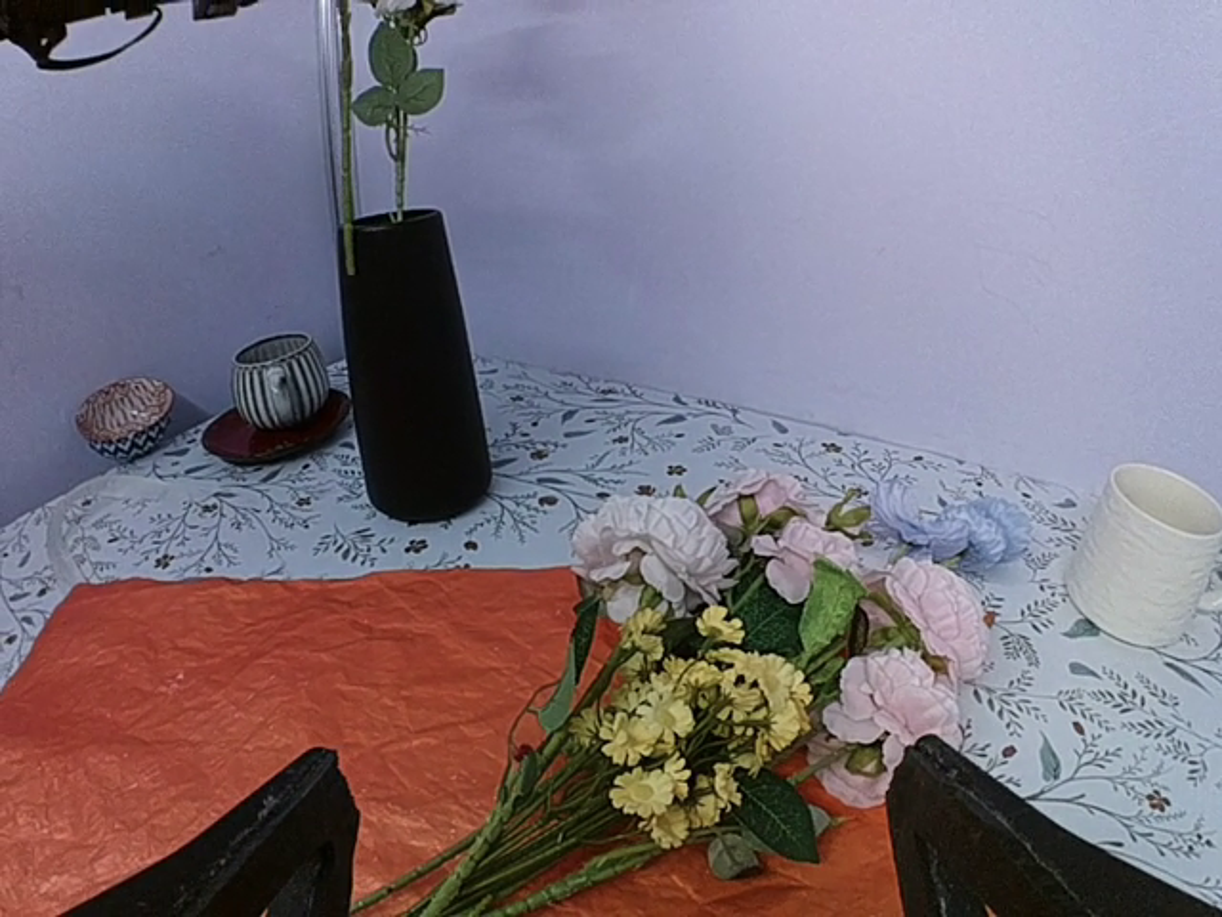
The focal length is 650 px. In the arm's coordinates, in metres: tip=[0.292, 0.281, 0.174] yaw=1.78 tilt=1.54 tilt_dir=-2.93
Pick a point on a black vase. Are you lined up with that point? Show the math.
Black vase: at (417, 415)
Spot straight below the gripper: below the image
Error right in the image ≈ -0.136 m
Error up in the image ≈ 0.328 m
Image right, in the arm's axes = (cos(yaw), sin(yaw)) = (cos(1.78), sin(1.78)) = (-0.208, 0.978)
Image up, in the arm's axes = (-sin(yaw), cos(yaw)) = (-0.978, -0.208)
Move = error right · image right + error up · image up = -0.136 · (-0.208, 0.978) + 0.328 · (-0.978, -0.208) = (-0.292, -0.201) m
Target = tip + move = (0.292, 0.281) + (-0.292, -0.201) = (0.000, 0.080) m
Length of the move = √((-0.292)² + (-0.201)²) = 0.354 m
Lined up (within 0.02 m)? 0.354 ≥ 0.02, so no
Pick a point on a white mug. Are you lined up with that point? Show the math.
White mug: at (1142, 564)
Spot straight below the gripper: below the image
Error right in the image ≈ 0.308 m
Error up in the image ≈ 0.172 m
Image right, in the arm's axes = (cos(yaw), sin(yaw)) = (cos(1.78), sin(1.78)) = (-0.208, 0.978)
Image up, in the arm's axes = (-sin(yaw), cos(yaw)) = (-0.978, -0.208)
Move = error right · image right + error up · image up = 0.308 · (-0.208, 0.978) + 0.172 · (-0.978, -0.208) = (-0.232, 0.265) m
Target = tip + move = (0.292, 0.281) + (-0.232, 0.265) = (0.060, 0.546) m
Length of the move = √((-0.232)² + 0.265²) = 0.352 m
Lined up (within 0.02 m)? 0.352 ≥ 0.02, so no
